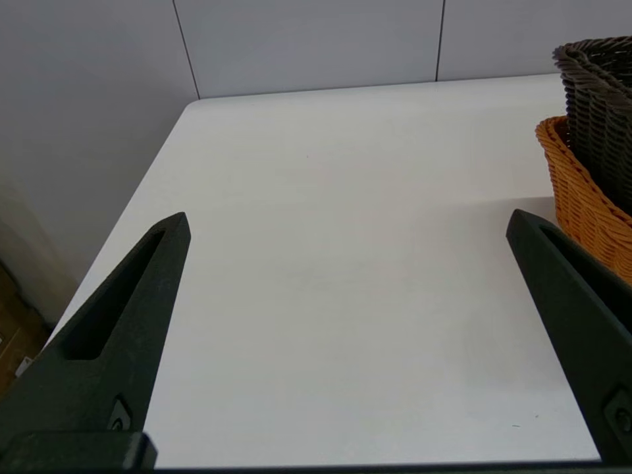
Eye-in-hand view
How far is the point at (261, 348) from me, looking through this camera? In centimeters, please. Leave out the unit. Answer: 33.5
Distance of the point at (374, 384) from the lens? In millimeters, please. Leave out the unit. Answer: 303
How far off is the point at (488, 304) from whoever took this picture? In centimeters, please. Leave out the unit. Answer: 35.2
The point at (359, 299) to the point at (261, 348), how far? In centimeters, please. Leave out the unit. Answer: 9.4
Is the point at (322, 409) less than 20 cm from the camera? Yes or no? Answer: No.
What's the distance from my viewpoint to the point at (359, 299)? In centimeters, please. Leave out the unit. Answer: 36.7
